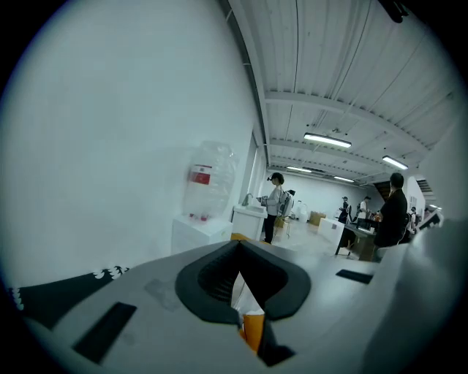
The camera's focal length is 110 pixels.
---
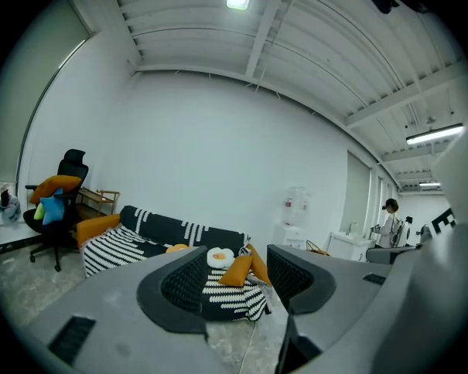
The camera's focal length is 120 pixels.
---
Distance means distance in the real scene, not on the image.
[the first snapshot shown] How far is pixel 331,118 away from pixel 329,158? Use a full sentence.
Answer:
Between pixel 331,118 and pixel 329,158, the distance is 7.9 feet.
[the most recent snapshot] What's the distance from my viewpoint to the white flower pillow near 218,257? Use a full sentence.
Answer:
In camera coordinates, the white flower pillow near 218,257 has a depth of 3.3 feet.
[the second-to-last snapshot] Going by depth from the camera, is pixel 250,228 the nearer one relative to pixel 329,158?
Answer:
yes
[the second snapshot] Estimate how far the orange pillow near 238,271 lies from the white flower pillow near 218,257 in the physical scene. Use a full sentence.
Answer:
The distance from the white flower pillow near 218,257 to the orange pillow near 238,271 is 1.0 feet.
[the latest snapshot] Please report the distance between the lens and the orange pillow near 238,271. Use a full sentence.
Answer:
The camera sees the orange pillow near 238,271 at a depth of 2.5 feet.
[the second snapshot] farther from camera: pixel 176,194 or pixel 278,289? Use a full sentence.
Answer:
Checking pixel 176,194 against pixel 278,289, the farther from the camera turns out to be pixel 176,194.
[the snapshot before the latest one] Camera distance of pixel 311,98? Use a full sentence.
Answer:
Seen from the camera, pixel 311,98 lies at a depth of 4.3 feet.
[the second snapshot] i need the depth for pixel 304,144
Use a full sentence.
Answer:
Along the camera's viewing axis, pixel 304,144 is 4.9 feet out.
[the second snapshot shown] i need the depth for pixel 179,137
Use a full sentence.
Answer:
Measured from the camera, pixel 179,137 is 4.2 feet away.
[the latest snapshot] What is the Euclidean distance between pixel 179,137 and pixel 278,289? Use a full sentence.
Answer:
As the crow flies, pixel 179,137 to pixel 278,289 is 5.0 feet.
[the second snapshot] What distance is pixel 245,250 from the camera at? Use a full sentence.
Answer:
Pixel 245,250 is at a depth of 3.6 feet.
